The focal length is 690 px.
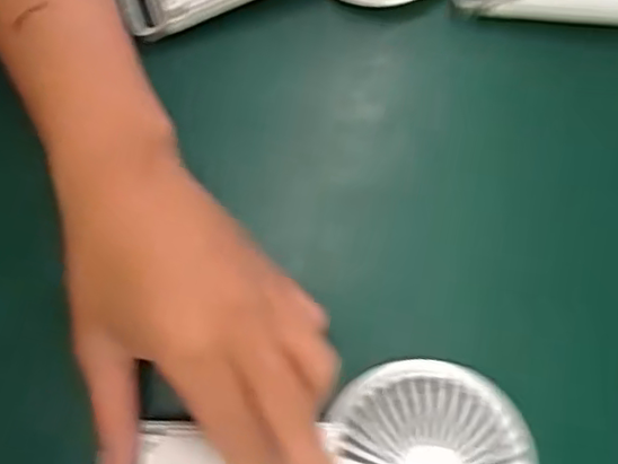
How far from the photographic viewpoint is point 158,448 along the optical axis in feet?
0.998

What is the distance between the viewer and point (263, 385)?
10.93 inches

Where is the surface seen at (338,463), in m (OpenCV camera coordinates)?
(0.011, 0.094, 0.292)

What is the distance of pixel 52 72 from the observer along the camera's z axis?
0.959 ft

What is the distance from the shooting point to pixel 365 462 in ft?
0.951

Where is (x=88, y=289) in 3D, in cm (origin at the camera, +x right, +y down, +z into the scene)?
(-9.2, 2.3, 28.5)

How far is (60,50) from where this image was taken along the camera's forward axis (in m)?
0.291

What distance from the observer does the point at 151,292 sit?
272 millimetres

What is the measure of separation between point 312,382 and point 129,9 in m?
0.205

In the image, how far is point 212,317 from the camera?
27.2cm

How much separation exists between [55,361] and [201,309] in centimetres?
11.6

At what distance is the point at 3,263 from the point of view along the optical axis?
1.105 ft

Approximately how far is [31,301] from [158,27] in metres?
0.150

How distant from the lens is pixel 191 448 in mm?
304

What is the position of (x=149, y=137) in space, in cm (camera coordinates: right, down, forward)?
(-7.1, -4.2, 29.6)

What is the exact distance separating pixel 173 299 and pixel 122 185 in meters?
0.056
